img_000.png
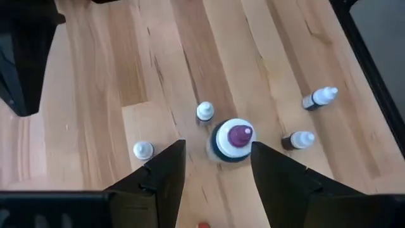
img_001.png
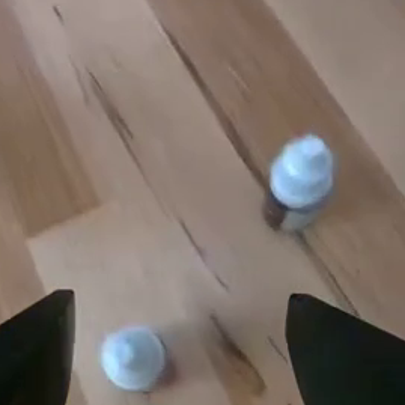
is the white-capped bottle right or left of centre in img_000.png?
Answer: Right
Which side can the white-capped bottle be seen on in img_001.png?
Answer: Left
